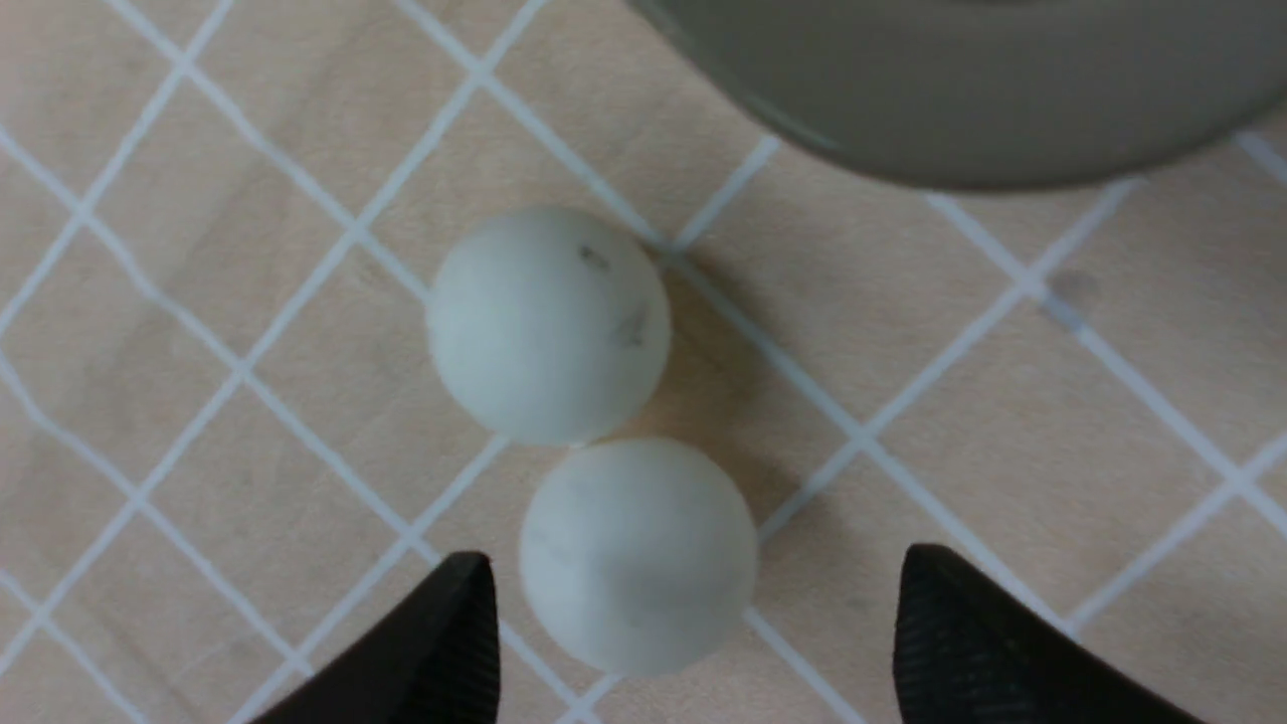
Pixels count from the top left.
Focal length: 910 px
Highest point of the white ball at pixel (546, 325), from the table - 3.5 cm.
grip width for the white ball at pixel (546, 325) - 3.7 cm.
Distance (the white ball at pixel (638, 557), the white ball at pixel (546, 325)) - 3.6 cm.
